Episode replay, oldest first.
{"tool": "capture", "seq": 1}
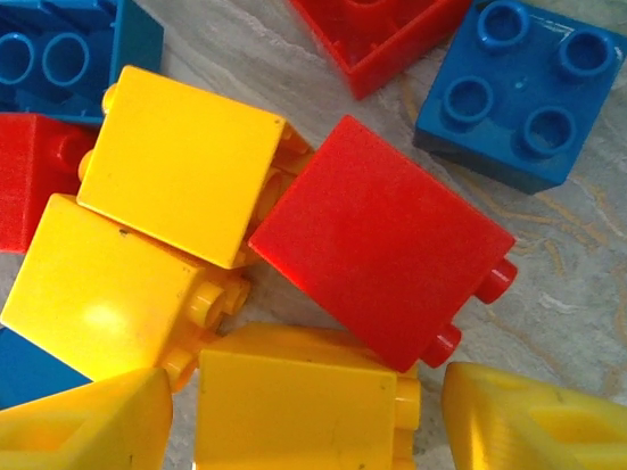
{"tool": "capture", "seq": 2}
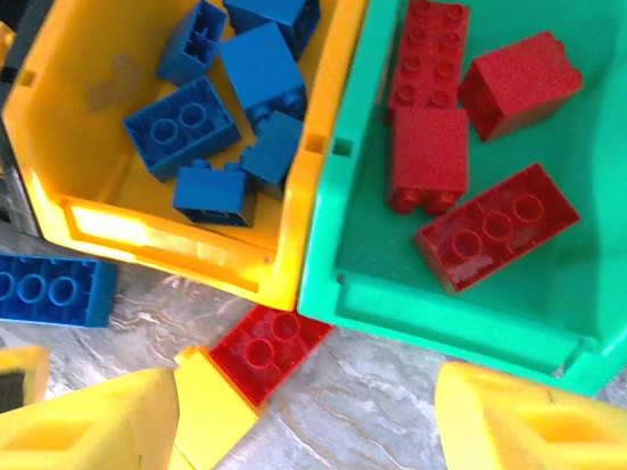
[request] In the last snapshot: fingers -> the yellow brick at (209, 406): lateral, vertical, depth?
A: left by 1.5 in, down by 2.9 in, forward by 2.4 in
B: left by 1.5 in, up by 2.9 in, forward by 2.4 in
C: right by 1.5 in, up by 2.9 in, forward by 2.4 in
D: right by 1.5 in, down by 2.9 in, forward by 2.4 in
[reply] A
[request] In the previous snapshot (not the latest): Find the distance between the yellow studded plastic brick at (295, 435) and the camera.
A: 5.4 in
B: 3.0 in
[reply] B
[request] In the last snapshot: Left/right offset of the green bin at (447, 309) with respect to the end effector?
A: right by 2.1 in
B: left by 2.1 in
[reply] A
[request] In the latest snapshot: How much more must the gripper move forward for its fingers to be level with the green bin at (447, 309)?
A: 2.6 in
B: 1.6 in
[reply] A
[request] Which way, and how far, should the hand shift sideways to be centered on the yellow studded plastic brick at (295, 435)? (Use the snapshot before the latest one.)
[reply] left by 0.1 in
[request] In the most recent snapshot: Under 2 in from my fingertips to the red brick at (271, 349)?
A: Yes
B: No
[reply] B
